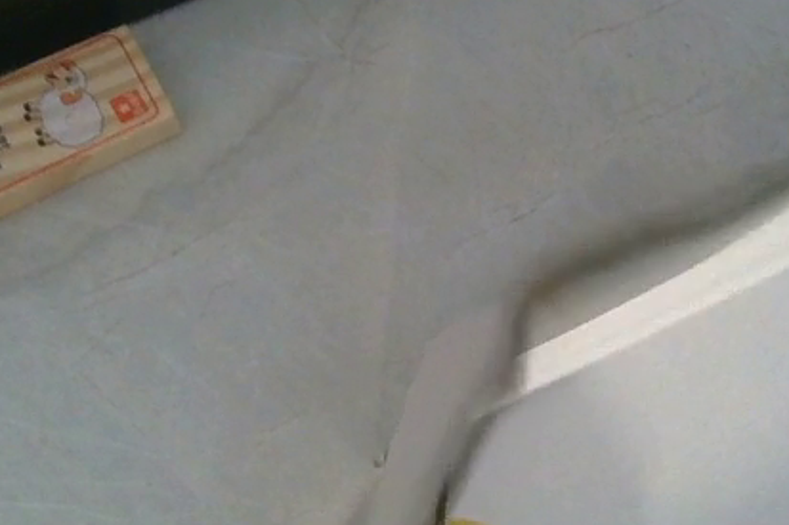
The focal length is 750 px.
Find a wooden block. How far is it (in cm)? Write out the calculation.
Pixel: (77, 113)
Edge pixels: (21, 71), (73, 182)
Size in pixels = √((73 - 21)² + (182 - 71)²) = 123 px
Physical size ≈ 3.1 cm
Depth = focal length · physical size / size in pixels = 750 · 3.1 / 123 = 18.9 cm
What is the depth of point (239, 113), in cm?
21.6
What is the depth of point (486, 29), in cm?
23.2
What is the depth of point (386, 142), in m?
0.221
